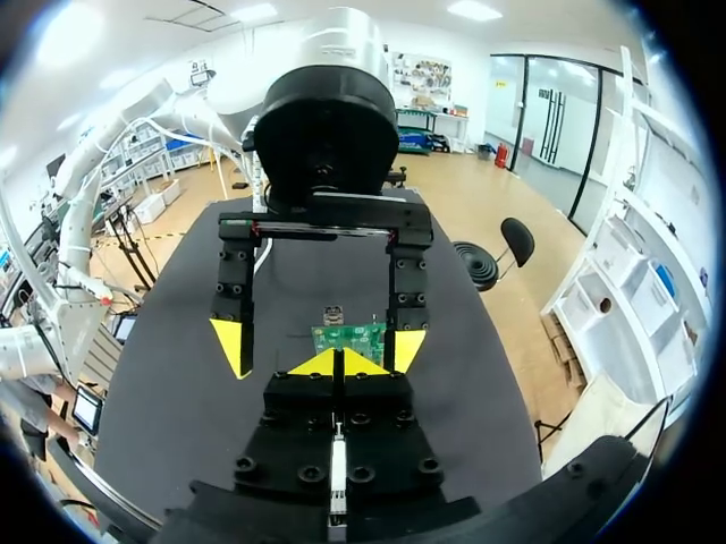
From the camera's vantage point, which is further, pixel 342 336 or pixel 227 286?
pixel 342 336

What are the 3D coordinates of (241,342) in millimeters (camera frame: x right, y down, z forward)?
(-61, 45, 123)

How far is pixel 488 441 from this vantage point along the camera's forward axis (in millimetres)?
202

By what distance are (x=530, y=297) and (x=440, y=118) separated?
10.781 feet

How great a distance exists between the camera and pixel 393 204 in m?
0.140

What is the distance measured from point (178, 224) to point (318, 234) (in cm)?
264.8

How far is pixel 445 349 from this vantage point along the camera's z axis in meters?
0.318

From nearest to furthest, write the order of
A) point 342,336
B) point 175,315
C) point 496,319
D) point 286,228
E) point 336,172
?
point 336,172 → point 286,228 → point 342,336 → point 175,315 → point 496,319

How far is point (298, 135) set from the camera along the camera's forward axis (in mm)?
86

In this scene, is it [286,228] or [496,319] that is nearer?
[286,228]

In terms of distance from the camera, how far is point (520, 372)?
2.975ft

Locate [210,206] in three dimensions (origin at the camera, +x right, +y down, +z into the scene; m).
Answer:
(-0.442, -0.186, 0.666)

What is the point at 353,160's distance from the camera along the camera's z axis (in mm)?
102

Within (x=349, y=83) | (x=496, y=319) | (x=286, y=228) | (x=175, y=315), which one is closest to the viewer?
(x=349, y=83)

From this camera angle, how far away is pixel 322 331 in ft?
0.618

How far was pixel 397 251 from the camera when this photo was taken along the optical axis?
14.3cm

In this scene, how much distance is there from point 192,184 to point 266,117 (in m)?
3.835

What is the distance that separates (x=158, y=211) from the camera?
2.279 m

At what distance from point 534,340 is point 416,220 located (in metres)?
1.447

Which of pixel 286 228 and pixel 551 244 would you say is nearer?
pixel 286 228

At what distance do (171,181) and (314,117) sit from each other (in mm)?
3706

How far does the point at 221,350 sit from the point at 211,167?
13.202ft

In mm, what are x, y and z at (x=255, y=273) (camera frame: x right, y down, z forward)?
(-179, 18, 442)
